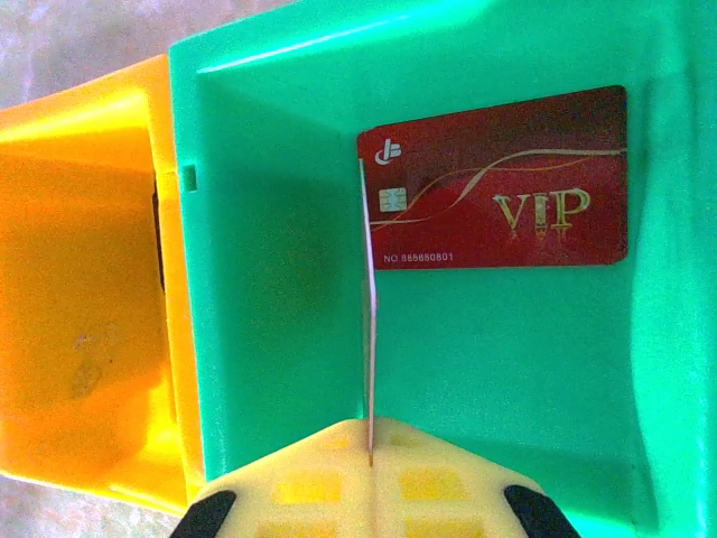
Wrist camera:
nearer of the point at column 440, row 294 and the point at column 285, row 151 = point at column 285, row 151
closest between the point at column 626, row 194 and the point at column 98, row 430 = point at column 626, row 194
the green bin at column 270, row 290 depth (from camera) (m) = 0.131
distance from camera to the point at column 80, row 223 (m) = 0.198
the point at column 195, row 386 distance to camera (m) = 0.120
